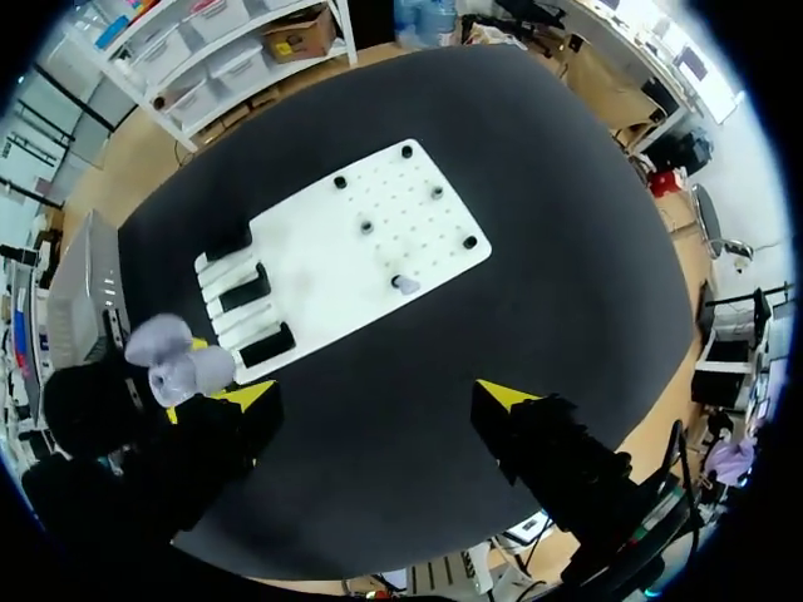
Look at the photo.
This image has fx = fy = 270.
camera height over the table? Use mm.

approximately 249 mm

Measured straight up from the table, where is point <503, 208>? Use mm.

approximately 0 mm

